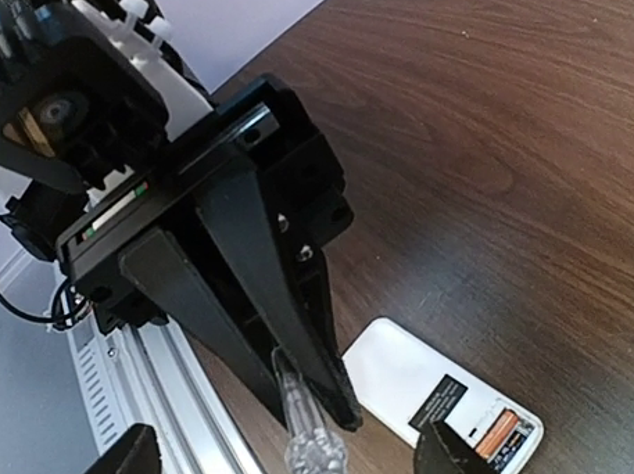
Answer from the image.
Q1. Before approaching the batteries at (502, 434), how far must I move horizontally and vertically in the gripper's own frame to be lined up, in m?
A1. Right by 0.118 metres / down by 0.115 metres.

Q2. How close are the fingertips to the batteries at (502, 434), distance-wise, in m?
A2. Roughly 0.184 metres.

